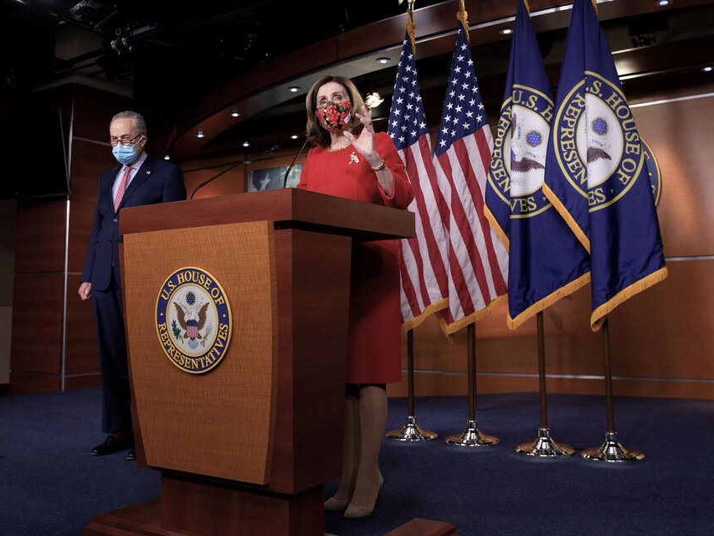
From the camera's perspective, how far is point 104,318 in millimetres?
2870

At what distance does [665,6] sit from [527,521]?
130 inches

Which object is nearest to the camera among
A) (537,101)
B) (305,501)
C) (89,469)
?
(305,501)

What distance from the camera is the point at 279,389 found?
52.0 inches

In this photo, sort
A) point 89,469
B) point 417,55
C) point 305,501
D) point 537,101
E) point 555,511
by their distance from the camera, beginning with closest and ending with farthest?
point 305,501, point 555,511, point 89,469, point 537,101, point 417,55

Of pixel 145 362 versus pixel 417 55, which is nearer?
pixel 145 362

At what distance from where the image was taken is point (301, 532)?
1.39m

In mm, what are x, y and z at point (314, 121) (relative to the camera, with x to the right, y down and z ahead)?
(-144, -494, 2004)

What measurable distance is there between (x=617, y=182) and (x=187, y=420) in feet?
7.43

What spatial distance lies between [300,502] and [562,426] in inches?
105

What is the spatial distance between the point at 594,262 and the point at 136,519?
7.28 feet

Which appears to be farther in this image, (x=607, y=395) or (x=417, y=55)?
(x=417, y=55)

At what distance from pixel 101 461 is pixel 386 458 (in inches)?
52.1

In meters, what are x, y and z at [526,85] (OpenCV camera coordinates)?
(0.89, -0.96, 3.15)

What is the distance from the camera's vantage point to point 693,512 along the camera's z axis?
76.4 inches

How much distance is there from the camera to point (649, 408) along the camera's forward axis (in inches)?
167

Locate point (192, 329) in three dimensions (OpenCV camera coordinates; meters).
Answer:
(-0.39, 0.15, 1.41)

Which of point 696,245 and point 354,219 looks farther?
point 696,245

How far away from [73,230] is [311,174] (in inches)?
204

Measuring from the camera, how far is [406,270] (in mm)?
3597

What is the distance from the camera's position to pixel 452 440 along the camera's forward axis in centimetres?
321

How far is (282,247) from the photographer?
4.30ft

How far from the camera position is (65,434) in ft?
11.5
